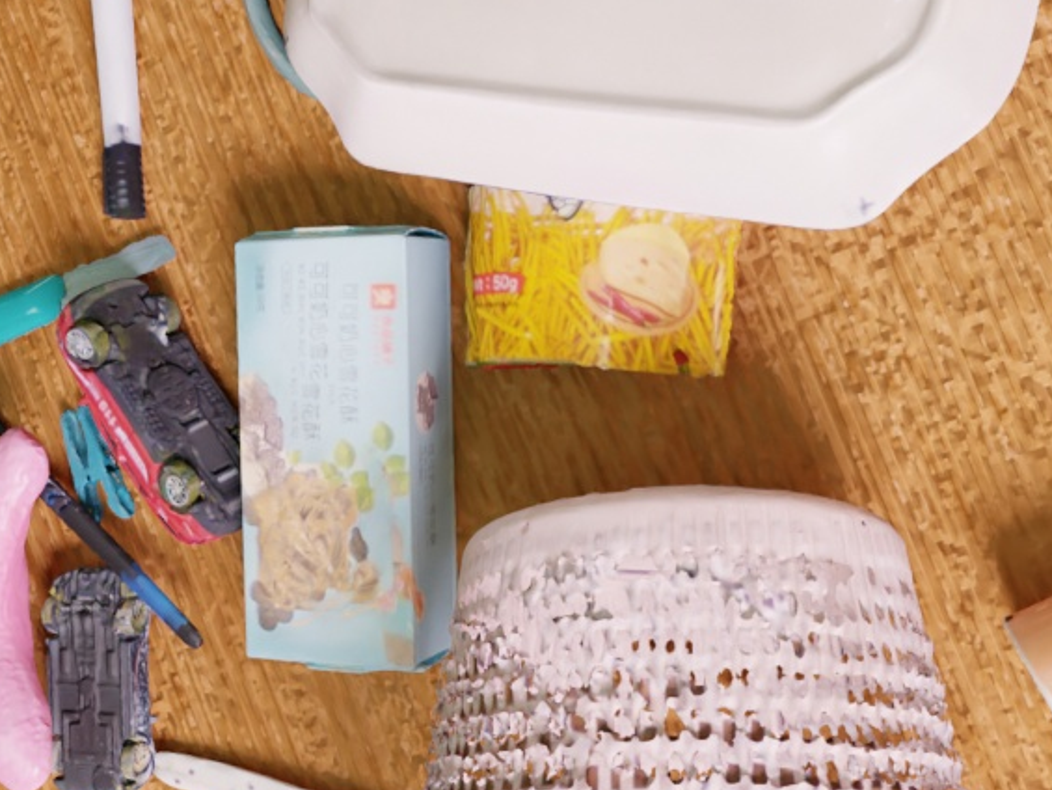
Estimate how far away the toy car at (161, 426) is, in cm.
72.0
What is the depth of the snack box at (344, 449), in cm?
68.6
